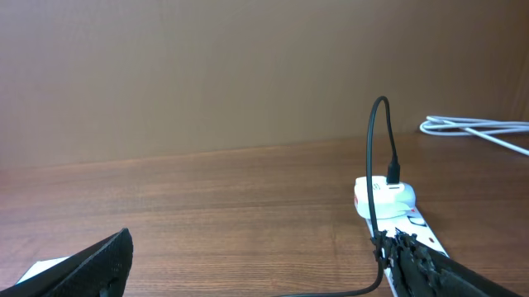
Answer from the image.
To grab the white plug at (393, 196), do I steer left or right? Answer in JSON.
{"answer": "right"}
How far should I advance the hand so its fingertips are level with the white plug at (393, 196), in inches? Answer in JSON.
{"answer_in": 7.8}
